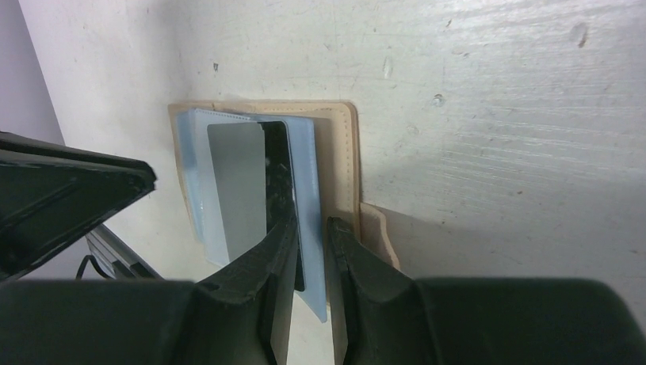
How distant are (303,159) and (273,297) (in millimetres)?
79

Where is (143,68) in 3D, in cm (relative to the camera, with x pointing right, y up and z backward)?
(-13.9, 8.8, -26.1)

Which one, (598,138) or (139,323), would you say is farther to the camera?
(598,138)

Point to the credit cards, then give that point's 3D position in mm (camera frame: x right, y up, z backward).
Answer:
(238, 181), at (-47, 0, -192)

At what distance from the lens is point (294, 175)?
0.16m

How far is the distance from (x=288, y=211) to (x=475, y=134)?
9.1 centimetres

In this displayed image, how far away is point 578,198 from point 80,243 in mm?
801

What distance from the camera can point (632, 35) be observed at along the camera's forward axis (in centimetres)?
7.5

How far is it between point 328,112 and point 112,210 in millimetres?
134

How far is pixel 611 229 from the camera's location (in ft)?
0.29

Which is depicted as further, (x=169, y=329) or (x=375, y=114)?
(x=375, y=114)

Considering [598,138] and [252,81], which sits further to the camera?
[252,81]

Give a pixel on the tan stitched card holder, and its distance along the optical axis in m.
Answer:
(342, 150), 0.141 m

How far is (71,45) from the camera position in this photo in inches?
14.90

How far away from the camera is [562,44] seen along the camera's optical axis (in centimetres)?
8.4

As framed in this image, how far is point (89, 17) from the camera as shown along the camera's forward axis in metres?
0.31

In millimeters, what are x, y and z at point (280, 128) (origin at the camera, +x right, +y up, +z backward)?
(-19, 24, -153)

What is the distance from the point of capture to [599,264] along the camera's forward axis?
0.09 meters

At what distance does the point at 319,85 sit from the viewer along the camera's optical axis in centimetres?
14.2
